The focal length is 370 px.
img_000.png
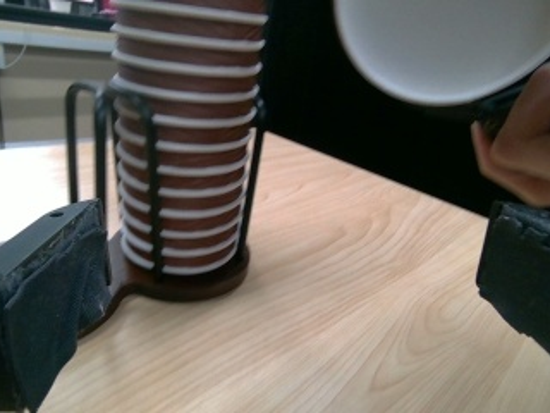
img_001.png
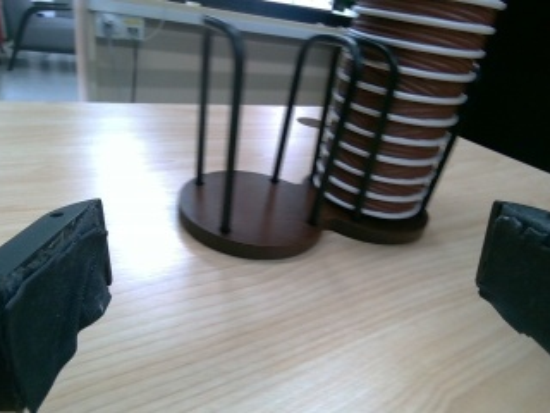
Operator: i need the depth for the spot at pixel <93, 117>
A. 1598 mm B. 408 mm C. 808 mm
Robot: B
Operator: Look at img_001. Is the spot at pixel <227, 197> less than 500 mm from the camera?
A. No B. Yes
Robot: B
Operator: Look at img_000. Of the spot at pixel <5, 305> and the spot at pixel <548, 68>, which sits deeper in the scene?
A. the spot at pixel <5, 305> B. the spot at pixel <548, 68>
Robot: B
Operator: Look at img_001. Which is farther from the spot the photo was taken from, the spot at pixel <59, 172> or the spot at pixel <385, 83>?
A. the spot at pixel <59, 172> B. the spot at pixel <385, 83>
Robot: A
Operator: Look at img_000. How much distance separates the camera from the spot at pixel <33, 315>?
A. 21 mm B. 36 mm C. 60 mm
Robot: C
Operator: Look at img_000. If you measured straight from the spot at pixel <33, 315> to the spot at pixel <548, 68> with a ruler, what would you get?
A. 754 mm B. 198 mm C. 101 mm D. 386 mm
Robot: B
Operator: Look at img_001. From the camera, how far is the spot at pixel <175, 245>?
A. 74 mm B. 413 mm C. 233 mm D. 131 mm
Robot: C
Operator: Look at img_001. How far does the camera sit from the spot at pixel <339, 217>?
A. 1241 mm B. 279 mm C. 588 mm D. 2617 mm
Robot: B
